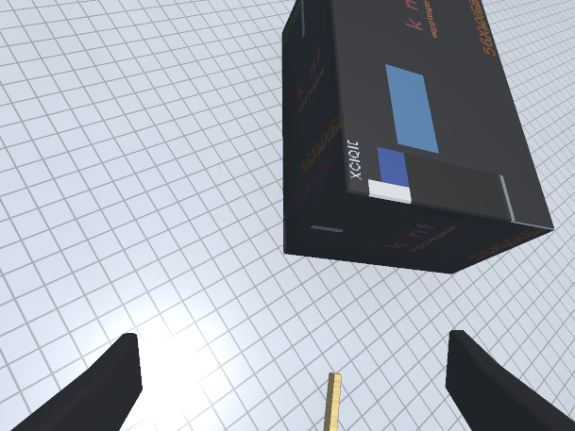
> Who's closer to the camera, the box at <401, 133> or the spot at pixel <196, 154>? Tell me briefly.
The box at <401, 133>, it seems.
> Who's closer to the camera, the spot at pixel <198, 113> or the spot at pixel <321, 147>? Tell me briefly.
The spot at pixel <321, 147>, it seems.
> Who's closer to the camera, the spot at pixel <268, 317> or the spot at pixel <569, 277>? Tell me briefly.
The spot at pixel <268, 317>, it seems.
> Who's closer to the camera, the spot at pixel <435, 258> or the spot at pixel <363, 100>? Tell me briefly.
The spot at pixel <363, 100>, it seems.
> The box at <401, 133> from the spot at pixel <268, 317>, distance? Tell me briefly.
Straight line: 3.7 in.
> In the actual world, the spot at pixel <196, 154> is how far from the spot at pixel <569, 277>? Tell me briefly.
9.5 in
> How far does the spot at pixel <321, 147> sit from the spot at pixel <198, 113>? Tell me briefly.
About 3.0 in.
